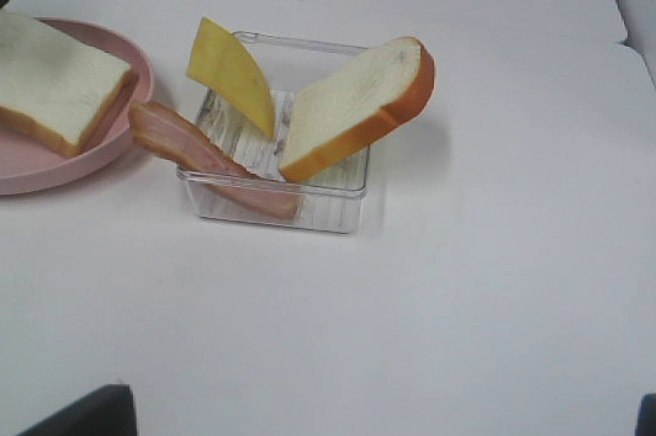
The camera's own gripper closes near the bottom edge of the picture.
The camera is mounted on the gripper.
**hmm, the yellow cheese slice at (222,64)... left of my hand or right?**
left

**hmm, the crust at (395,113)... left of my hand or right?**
right

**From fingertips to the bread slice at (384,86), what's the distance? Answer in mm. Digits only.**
364

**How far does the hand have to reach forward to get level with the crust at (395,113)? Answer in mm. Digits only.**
339

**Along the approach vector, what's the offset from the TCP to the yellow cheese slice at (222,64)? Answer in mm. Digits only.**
420

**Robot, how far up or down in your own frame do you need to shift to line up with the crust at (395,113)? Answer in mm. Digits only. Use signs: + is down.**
-23

